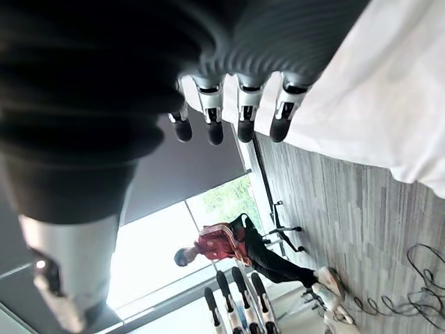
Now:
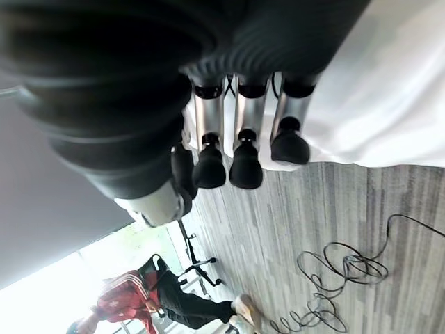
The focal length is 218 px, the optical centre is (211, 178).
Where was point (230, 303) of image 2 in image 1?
[312, 271]
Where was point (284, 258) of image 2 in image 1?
[390, 245]
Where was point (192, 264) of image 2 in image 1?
[276, 228]
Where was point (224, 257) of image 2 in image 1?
[312, 229]
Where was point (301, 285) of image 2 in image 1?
[404, 275]
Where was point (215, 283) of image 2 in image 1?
[297, 249]
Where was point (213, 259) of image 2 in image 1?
[299, 228]
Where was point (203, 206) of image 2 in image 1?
[296, 177]
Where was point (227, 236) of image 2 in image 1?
[319, 211]
